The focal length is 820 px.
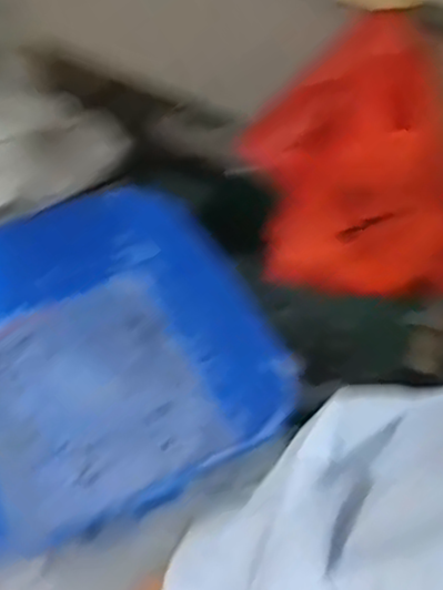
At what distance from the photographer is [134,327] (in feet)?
4.641

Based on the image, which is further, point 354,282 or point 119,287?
point 119,287

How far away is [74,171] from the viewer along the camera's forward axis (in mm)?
1602

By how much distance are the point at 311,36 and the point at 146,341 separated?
1.970 feet

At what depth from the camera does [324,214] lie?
1057mm

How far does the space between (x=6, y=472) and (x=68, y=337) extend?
0.252m

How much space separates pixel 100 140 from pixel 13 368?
463 millimetres

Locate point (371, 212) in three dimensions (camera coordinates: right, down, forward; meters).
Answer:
(0.187, -0.103, 1.000)

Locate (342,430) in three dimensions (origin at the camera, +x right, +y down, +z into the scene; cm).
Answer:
(4.2, 4.6, 28.2)

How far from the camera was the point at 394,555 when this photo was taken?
8.67 inches

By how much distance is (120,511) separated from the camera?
1.102m

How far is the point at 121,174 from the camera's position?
160.6 centimetres

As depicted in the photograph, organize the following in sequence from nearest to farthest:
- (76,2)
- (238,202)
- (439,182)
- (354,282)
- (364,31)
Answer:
(364,31)
(439,182)
(354,282)
(76,2)
(238,202)

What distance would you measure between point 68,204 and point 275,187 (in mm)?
476

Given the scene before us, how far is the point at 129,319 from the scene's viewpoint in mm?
1421

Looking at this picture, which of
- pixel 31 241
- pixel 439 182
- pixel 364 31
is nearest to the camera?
pixel 364 31

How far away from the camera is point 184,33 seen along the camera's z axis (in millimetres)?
1195

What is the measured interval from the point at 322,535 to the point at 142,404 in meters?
1.087

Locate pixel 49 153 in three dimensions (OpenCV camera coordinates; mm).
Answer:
(-322, -269, 1551)

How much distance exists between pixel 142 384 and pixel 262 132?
48.5 centimetres

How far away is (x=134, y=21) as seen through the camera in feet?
4.034

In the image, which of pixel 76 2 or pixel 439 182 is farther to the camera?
pixel 76 2

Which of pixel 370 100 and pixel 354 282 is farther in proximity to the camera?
pixel 354 282
